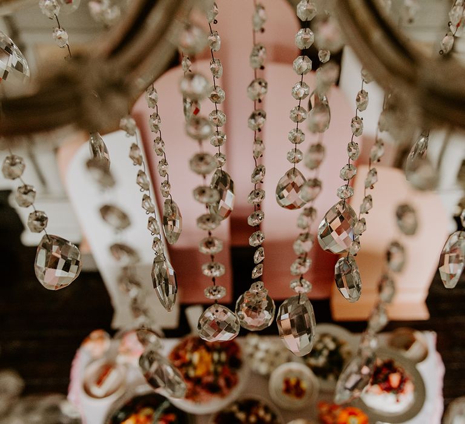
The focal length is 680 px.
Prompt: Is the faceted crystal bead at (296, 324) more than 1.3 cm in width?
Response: Yes

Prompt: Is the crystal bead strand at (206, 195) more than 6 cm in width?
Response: No

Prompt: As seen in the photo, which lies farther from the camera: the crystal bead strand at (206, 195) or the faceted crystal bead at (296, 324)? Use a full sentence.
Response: Comparing the crystal bead strand at (206, 195) with the faceted crystal bead at (296, 324), the object at greater depth is the faceted crystal bead.

